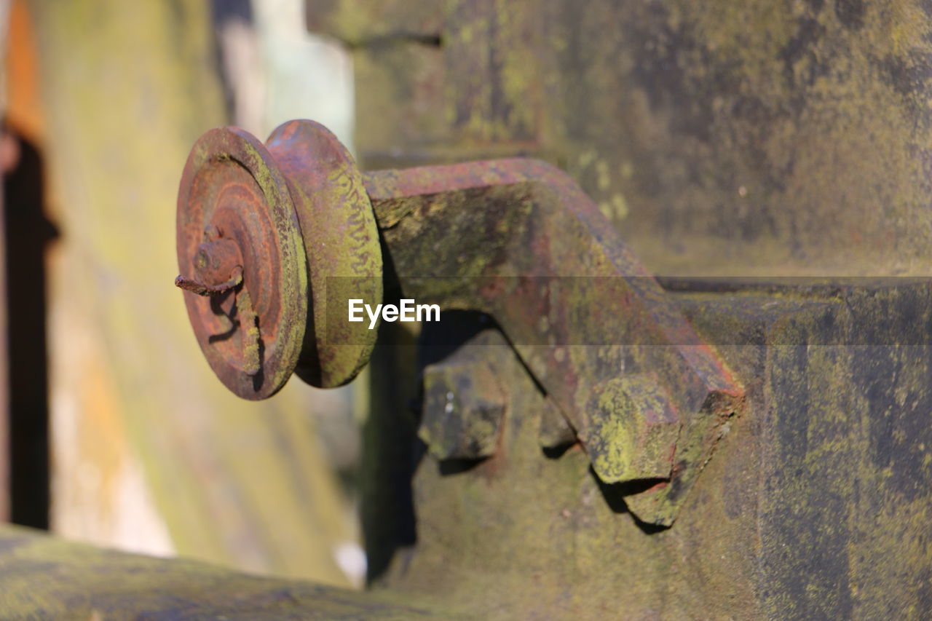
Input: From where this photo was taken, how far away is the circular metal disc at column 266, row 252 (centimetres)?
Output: Depth: 53.3 cm.
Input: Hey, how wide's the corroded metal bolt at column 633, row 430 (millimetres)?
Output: It measures about 37 mm.
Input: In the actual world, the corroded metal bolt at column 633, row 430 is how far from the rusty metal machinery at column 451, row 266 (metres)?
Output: About 0.102 m apart.
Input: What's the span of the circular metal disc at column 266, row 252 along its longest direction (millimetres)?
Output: around 96 mm
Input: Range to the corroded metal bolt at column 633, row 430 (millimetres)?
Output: I'd estimate 539 mm.
